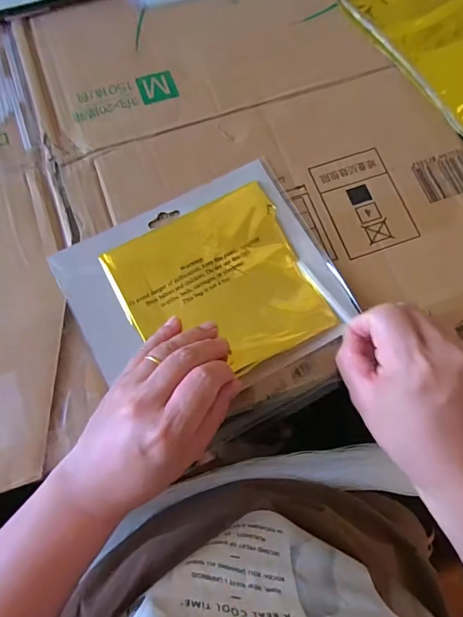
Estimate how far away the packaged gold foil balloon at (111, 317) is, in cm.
31.9
